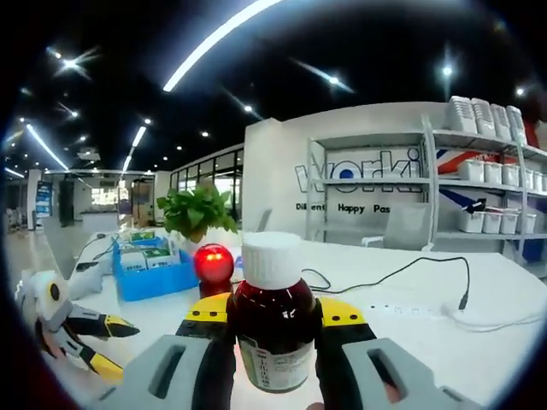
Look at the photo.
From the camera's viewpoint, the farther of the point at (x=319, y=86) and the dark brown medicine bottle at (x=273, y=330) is the point at (x=319, y=86).
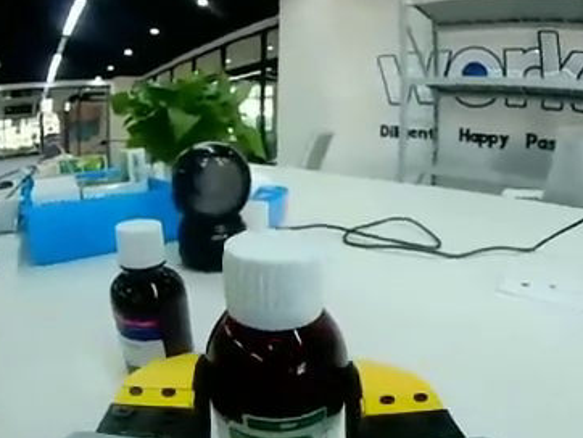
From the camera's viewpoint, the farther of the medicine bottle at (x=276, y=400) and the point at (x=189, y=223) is the point at (x=189, y=223).
